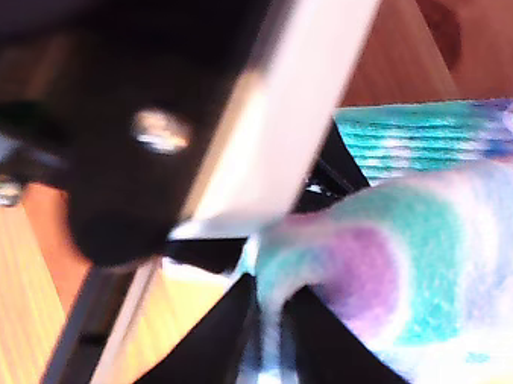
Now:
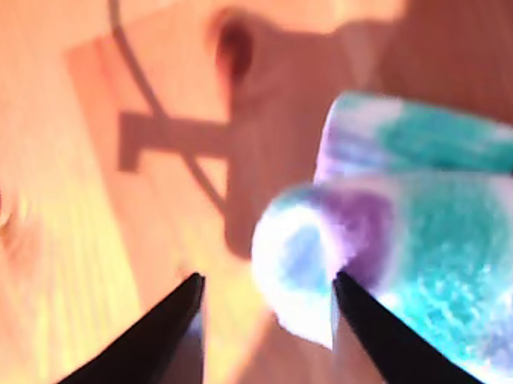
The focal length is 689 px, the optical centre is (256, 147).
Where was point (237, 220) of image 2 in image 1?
hidden
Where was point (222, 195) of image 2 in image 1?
hidden
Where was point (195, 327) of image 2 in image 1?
on the gripper
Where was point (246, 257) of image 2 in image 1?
hidden
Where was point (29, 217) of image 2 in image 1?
out of view
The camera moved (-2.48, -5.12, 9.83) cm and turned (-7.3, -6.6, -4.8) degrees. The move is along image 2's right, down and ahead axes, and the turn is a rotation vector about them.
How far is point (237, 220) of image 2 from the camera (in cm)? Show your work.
Match in image 1: hidden, so can't triangulate
Depth by eye ~ 20.8 cm
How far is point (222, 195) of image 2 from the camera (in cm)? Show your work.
Match in image 1: hidden, so can't triangulate
Depth by eye ~ 21.0 cm
